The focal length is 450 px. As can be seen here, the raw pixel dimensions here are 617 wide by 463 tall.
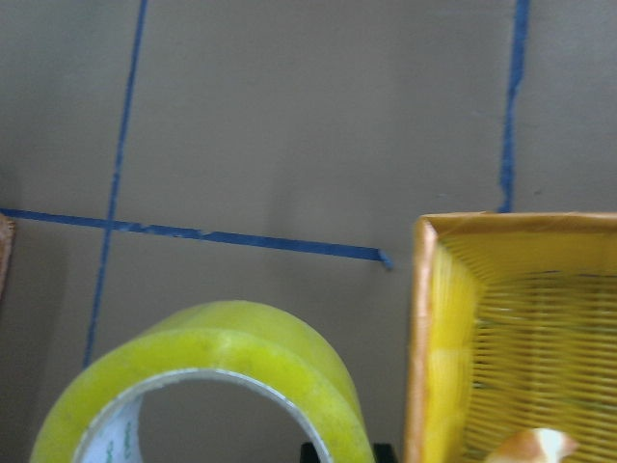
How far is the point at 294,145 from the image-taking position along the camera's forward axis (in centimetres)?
40.9

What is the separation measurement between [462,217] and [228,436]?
282 mm

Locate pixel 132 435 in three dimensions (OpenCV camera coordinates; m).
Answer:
(-0.055, 0.064, 0.138)

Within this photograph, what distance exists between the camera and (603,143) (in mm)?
308

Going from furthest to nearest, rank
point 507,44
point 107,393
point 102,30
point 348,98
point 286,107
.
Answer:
point 102,30
point 286,107
point 348,98
point 507,44
point 107,393

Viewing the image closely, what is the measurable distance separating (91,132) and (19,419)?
1.116ft

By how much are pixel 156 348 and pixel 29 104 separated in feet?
1.96

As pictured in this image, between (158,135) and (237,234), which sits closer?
(237,234)

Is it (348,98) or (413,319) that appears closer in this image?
(413,319)

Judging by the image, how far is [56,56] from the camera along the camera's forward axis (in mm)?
570

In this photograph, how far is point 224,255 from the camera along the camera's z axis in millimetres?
425

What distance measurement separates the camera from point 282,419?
0.38m

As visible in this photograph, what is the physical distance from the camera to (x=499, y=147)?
33.6 cm

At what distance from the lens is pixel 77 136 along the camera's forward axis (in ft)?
1.75

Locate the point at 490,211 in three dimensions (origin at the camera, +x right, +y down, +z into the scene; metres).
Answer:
(0.135, -0.014, 0.332)

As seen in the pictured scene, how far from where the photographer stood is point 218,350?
0.12 m

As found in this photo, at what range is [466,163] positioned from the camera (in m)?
0.34

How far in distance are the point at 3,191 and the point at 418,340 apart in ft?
1.86

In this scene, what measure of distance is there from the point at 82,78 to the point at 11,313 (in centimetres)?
29.9

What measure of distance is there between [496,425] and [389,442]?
0.265 feet

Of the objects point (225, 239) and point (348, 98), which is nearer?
point (348, 98)

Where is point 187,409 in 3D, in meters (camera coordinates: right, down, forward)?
(-0.115, 0.168, 0.418)

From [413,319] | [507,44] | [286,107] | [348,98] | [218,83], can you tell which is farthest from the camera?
[218,83]
